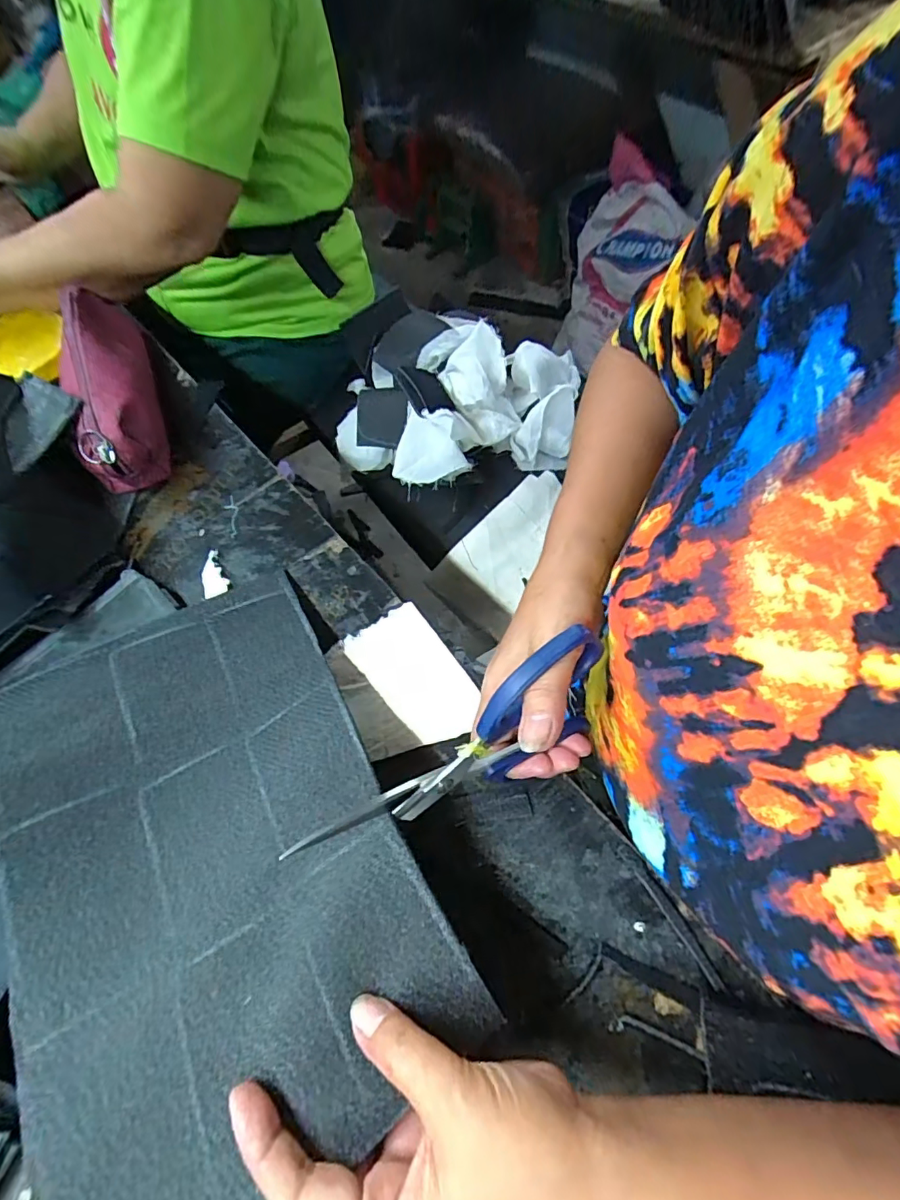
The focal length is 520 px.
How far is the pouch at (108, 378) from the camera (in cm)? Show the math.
Edges: (83, 289), (135, 493)
Real size: about 19.3 cm
Size in pixels = sqrt((135 - 83)^2 + (493 - 289)^2) = 211 px
Depth = focal length * real size / size in pixels = 520 * 19.3 / 211 = 47.6 cm
